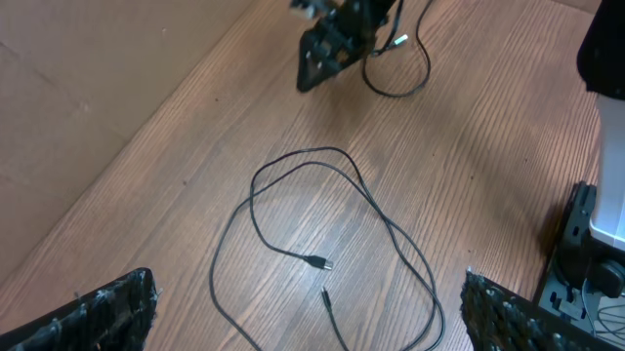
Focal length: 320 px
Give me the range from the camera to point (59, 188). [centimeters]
54.5 centimeters.
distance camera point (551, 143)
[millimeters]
569 millimeters.
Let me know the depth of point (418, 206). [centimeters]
54.2 centimeters.
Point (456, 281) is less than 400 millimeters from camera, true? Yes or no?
No.
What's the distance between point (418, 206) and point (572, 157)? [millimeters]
294 millimeters.
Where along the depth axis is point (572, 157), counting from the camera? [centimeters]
55.8 centimeters.
